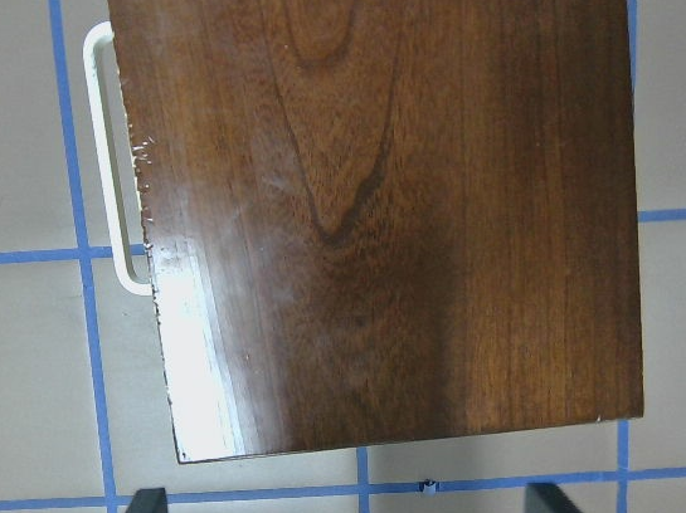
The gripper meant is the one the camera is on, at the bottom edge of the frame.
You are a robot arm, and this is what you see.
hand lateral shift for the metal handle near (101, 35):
0.13 meters to the left
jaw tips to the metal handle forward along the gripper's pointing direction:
0.21 meters
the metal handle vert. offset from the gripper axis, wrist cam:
0.19 meters up
